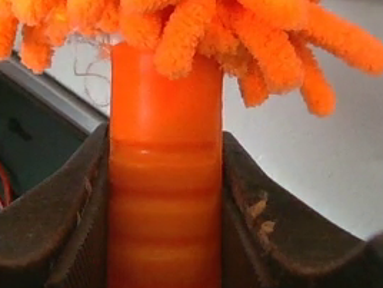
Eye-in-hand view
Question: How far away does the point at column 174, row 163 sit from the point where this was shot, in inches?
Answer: 4.3

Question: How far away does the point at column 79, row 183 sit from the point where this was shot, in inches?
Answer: 4.1

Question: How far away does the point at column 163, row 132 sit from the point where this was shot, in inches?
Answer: 4.3

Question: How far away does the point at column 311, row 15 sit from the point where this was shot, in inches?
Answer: 4.2

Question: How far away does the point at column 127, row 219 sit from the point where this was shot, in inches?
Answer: 4.3

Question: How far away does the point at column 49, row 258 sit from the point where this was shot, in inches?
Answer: 2.6

